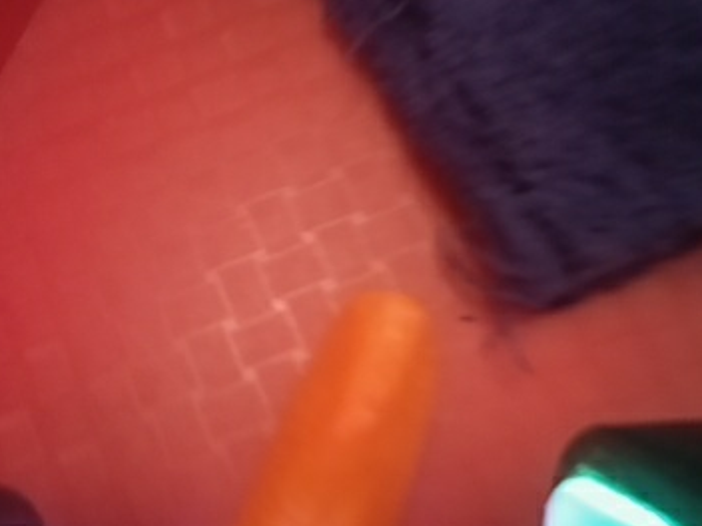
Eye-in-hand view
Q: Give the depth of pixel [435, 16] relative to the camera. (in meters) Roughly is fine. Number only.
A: 0.10
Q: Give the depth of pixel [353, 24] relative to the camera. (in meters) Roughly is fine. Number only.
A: 0.10
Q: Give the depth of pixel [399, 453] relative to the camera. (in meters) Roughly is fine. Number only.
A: 0.09
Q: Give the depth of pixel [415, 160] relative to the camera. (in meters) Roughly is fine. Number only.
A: 0.11
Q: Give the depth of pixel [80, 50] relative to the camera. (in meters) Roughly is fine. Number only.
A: 0.11
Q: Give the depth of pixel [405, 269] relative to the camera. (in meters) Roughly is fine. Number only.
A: 0.10
